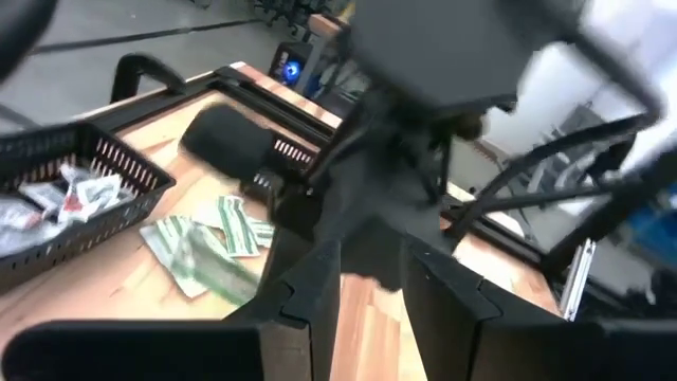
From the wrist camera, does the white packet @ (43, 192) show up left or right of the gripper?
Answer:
left
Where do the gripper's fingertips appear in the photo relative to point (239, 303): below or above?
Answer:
above
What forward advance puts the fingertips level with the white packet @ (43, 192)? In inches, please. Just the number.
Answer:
7.2
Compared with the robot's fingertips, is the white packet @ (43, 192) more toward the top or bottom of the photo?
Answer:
top
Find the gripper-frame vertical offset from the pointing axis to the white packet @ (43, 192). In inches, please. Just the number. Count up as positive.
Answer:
-1.8
